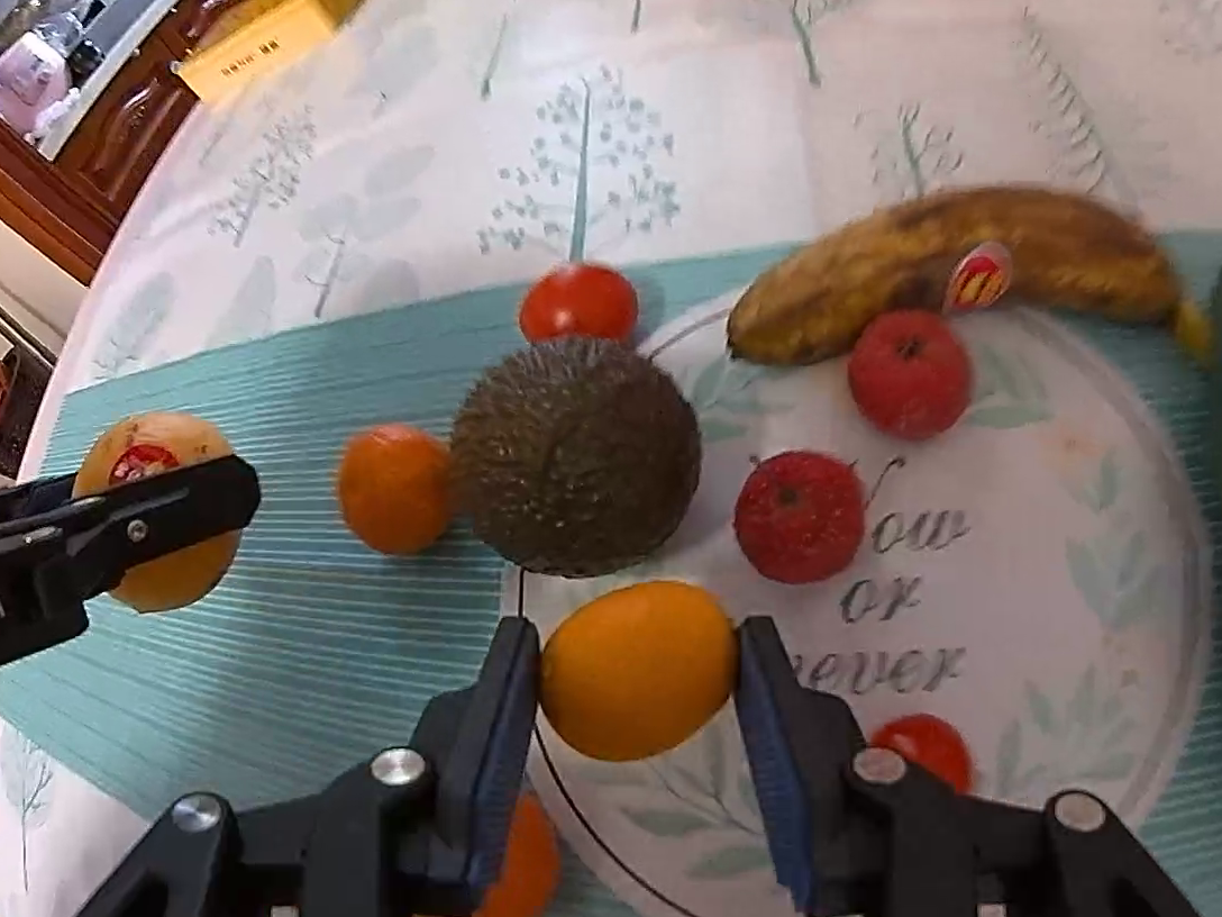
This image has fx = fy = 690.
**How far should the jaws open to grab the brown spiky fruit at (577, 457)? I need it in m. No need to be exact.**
0.06 m

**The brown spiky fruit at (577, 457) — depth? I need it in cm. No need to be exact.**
15 cm

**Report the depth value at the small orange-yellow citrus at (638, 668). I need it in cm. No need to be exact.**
11 cm

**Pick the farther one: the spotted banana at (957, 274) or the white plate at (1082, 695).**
the spotted banana

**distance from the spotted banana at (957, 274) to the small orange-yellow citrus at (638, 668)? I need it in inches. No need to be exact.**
5 in

